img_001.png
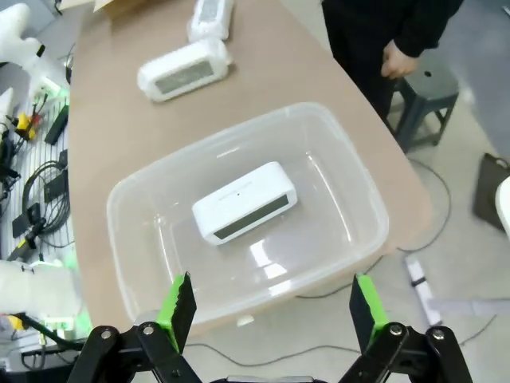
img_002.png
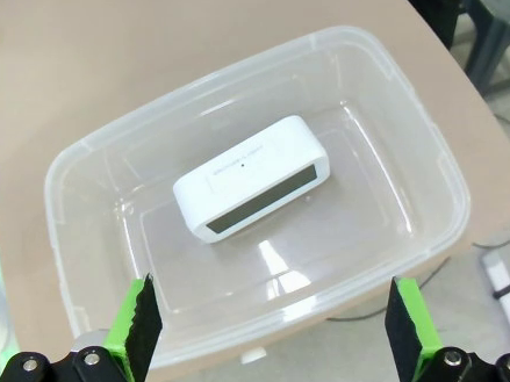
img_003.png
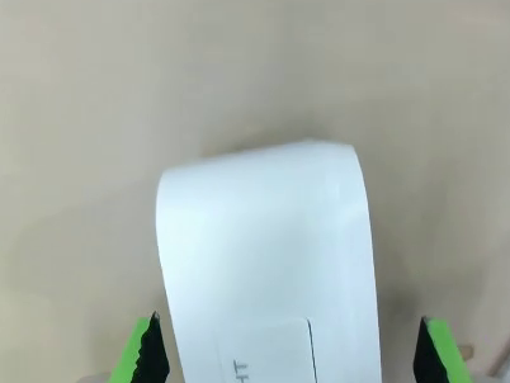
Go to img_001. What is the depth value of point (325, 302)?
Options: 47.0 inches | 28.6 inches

47.0 inches

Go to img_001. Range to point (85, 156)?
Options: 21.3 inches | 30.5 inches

21.3 inches

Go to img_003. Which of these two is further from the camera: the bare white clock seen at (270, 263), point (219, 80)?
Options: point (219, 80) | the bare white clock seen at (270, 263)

point (219, 80)

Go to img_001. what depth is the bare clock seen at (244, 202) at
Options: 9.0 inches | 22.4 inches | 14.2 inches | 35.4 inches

14.2 inches

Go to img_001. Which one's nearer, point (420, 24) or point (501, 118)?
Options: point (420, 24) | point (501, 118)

point (420, 24)

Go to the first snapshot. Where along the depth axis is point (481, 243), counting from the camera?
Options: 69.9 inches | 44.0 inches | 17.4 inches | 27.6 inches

44.0 inches

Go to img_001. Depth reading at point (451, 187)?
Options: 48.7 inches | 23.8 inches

48.7 inches

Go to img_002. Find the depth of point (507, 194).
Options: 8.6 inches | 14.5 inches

14.5 inches

